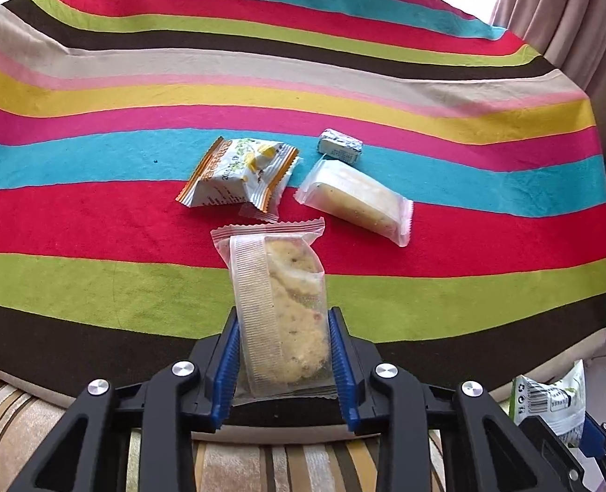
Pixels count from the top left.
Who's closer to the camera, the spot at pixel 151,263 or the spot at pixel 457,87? the spot at pixel 151,263
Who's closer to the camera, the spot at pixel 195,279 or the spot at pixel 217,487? Should be the spot at pixel 217,487.
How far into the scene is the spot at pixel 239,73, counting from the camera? I'd say 29.1 cm.
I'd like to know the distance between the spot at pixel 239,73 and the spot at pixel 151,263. Straight line: 25.4 cm.
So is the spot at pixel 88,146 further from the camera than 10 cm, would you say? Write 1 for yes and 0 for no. 1
